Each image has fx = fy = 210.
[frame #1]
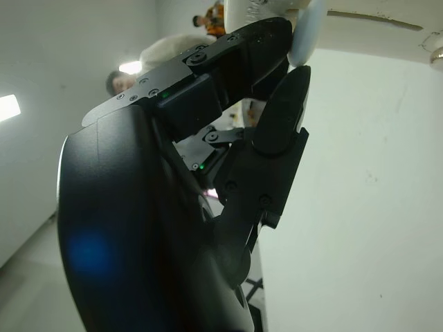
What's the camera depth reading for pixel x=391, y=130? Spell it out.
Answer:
eight inches
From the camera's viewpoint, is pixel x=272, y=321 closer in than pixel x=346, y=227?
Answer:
no
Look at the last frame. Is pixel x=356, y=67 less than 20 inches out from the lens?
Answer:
yes
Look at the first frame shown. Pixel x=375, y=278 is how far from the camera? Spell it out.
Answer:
eight inches
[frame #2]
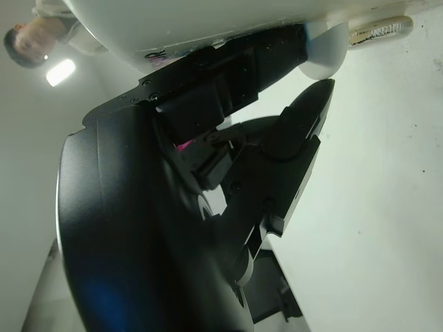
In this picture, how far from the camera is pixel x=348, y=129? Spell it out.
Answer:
six inches
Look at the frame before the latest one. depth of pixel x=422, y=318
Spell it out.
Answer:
six inches
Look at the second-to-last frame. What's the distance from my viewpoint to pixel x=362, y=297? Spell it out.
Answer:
eight inches
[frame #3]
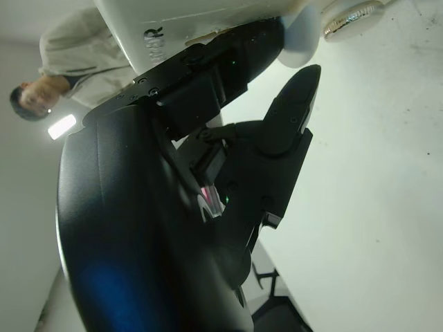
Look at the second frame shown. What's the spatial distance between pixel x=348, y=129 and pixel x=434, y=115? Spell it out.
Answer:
two inches
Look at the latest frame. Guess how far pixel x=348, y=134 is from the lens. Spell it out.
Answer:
seven inches
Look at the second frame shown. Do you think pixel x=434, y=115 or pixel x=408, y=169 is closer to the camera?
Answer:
pixel x=434, y=115
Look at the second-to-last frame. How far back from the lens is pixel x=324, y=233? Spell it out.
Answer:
nine inches
